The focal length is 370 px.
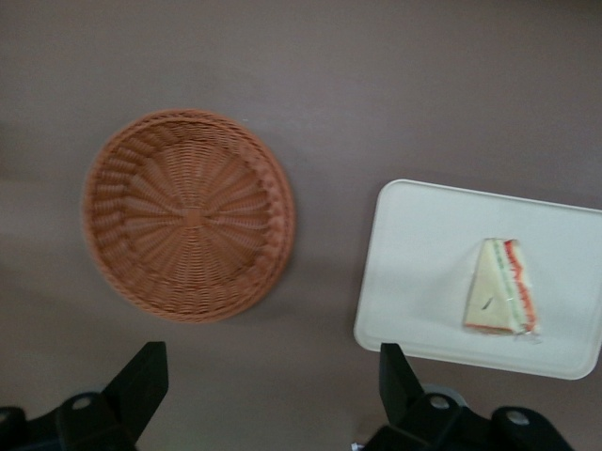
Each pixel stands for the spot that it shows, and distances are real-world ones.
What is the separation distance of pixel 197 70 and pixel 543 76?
1.601 feet

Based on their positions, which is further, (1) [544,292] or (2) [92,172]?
(1) [544,292]

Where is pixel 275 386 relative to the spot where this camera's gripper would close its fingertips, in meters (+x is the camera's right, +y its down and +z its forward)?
(-0.033, 0.198, 0.419)

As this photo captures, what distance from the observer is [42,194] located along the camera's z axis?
54.8cm

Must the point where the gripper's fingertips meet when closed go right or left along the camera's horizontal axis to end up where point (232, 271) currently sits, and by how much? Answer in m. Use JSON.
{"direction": "left", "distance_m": 0.093}

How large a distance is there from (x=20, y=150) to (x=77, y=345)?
31.1 centimetres

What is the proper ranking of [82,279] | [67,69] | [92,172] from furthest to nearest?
[82,279] → [67,69] → [92,172]

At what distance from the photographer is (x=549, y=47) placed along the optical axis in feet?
1.651

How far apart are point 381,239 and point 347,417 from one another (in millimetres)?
296

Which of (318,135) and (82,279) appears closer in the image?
(318,135)

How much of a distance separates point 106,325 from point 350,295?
1.270 ft

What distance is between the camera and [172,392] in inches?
23.13

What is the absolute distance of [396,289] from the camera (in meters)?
0.553

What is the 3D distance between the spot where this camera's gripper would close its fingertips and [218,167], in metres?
0.398

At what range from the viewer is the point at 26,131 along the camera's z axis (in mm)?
534

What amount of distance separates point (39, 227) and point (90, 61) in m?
0.261

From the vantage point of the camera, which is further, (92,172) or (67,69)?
(67,69)

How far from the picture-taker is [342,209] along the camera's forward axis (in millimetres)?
540

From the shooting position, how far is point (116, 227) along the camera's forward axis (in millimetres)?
528

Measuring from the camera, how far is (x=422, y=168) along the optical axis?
0.530m

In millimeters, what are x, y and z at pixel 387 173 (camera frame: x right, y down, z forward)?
(122, -83, 532)

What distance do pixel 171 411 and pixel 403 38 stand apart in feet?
2.205

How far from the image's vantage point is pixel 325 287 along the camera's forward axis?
557 millimetres

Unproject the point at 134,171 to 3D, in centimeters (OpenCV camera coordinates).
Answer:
(-24.3, -8.5, 52.1)

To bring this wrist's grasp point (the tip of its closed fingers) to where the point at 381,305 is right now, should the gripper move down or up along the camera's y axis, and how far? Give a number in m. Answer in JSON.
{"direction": "down", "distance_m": 0.063}

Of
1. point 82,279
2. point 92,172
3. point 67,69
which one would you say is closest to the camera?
point 92,172

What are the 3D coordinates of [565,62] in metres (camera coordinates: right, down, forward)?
(0.365, -0.234, 0.505)
